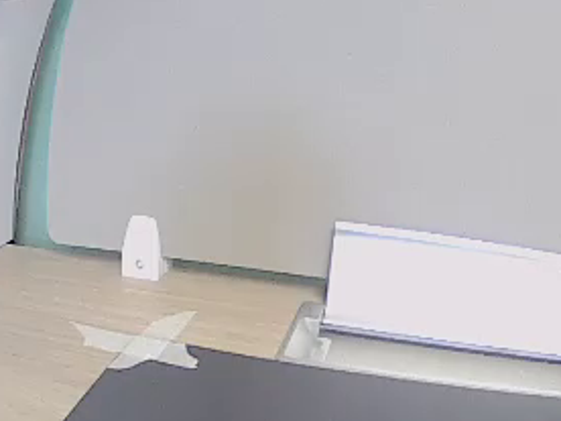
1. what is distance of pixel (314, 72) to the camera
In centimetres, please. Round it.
47 centimetres
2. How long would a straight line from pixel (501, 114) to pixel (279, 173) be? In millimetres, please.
194 millimetres
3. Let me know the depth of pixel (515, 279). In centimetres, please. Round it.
45 centimetres
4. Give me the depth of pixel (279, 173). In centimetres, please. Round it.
50 centimetres
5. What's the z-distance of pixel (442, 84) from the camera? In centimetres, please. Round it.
45 centimetres
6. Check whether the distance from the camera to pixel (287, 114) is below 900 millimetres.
yep
